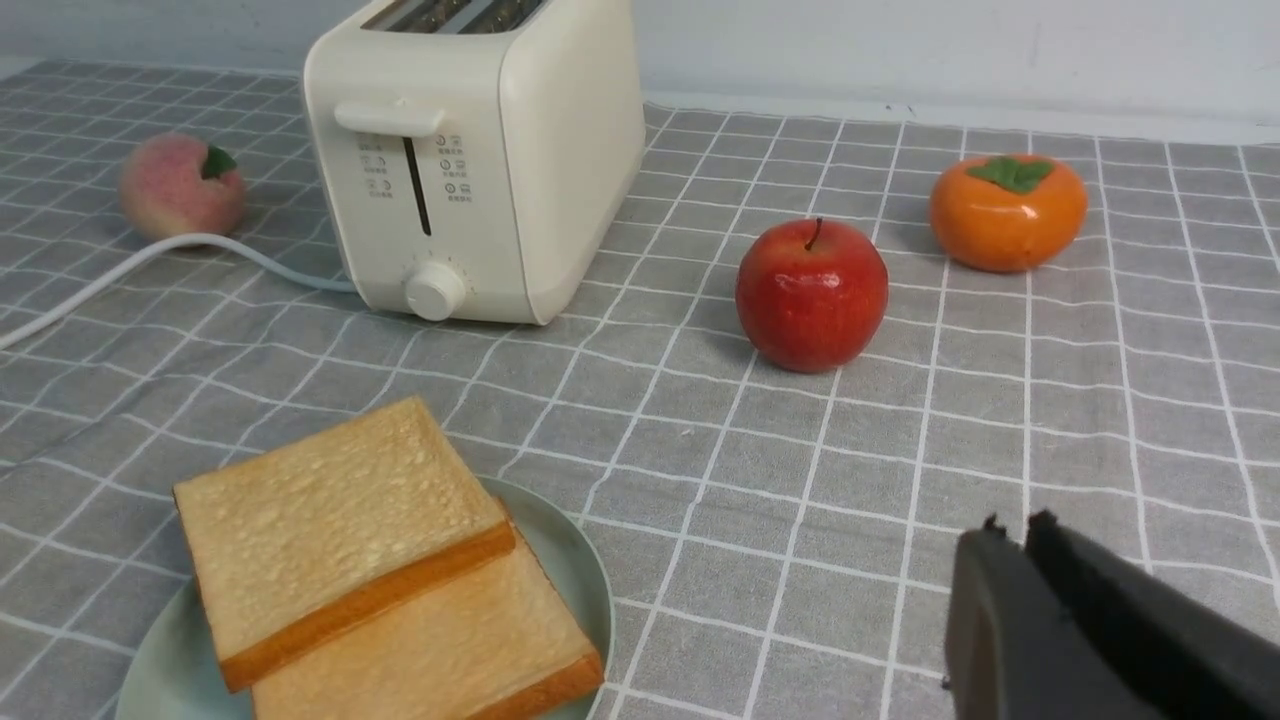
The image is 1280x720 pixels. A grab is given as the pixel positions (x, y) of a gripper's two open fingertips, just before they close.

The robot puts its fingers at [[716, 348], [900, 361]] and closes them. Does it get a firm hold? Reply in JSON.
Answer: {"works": false, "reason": "misses"}

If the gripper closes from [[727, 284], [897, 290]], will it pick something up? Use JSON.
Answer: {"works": true}

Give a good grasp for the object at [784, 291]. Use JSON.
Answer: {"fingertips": [[725, 291], [897, 297]]}

